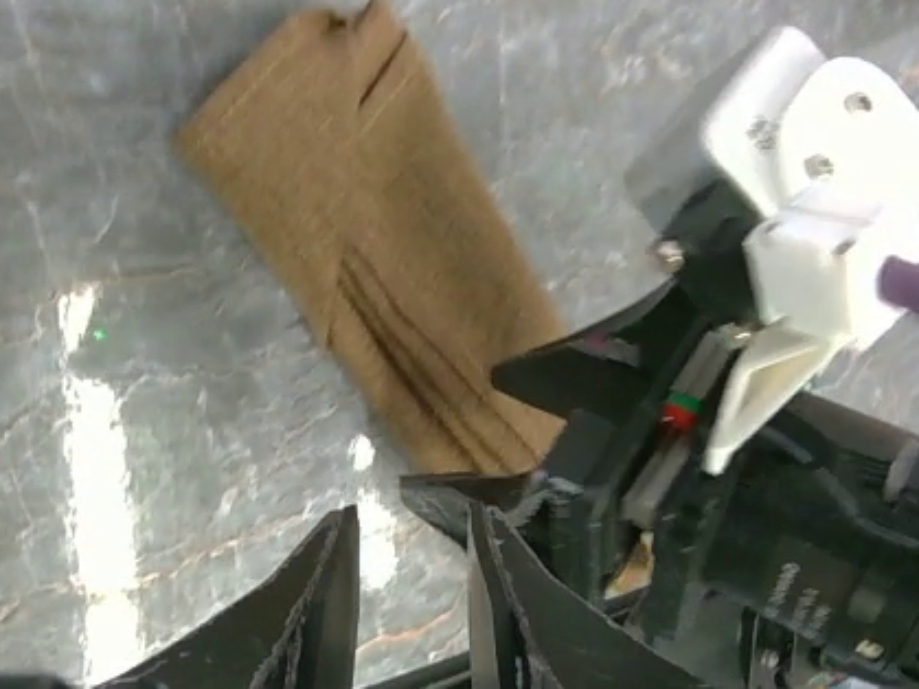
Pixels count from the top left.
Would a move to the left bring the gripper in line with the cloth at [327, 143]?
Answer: Yes
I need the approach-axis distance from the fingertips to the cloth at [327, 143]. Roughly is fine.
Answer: 15 cm
